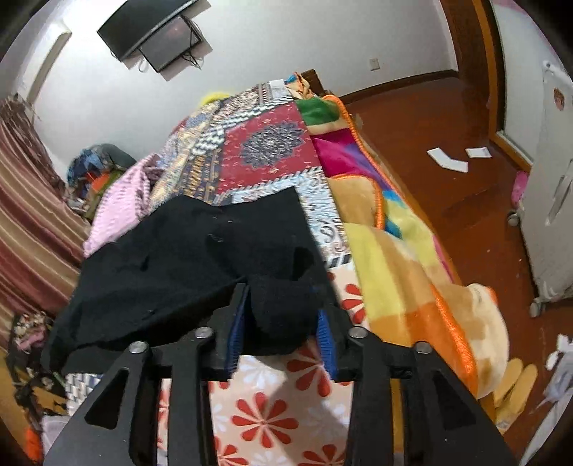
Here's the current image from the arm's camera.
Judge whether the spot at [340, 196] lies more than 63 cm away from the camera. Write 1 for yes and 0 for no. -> 0
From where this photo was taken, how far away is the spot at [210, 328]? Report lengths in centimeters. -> Estimated at 7.8 cm.
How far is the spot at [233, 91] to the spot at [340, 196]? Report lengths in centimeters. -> Just about 155.4 cm.
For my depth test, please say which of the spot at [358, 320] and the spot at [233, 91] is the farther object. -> The spot at [233, 91] lies farther out.
